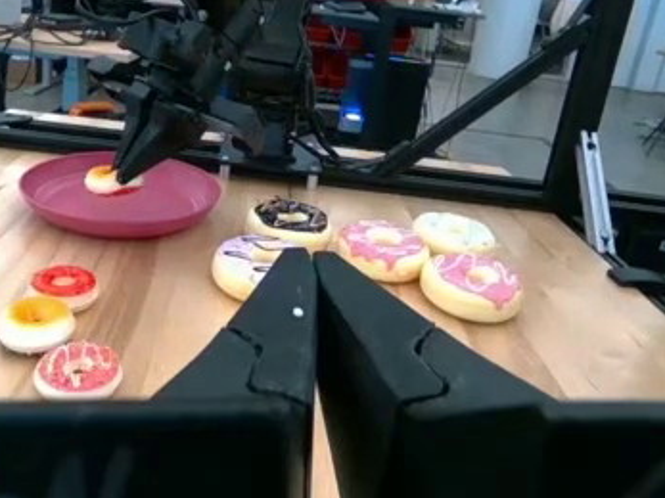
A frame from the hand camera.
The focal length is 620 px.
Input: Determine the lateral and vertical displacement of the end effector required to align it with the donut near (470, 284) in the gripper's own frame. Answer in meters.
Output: 0.159 meters to the right, 0.194 meters down
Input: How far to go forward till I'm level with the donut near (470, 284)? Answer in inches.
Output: 13.4 inches
